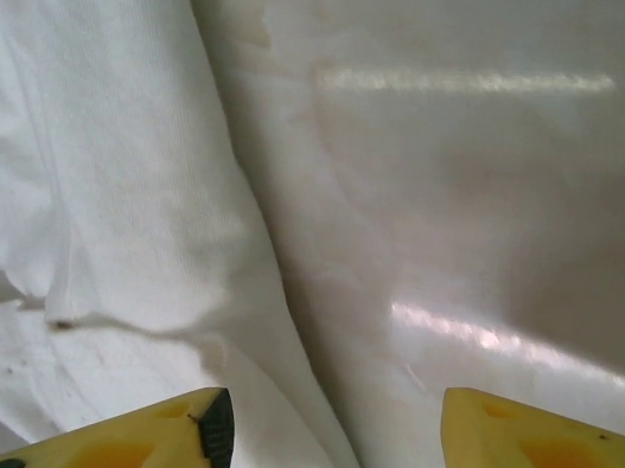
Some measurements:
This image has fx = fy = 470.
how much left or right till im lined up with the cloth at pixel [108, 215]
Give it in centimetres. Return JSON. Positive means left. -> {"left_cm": 6.2}
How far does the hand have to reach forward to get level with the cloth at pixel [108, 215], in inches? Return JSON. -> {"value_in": 1.9}
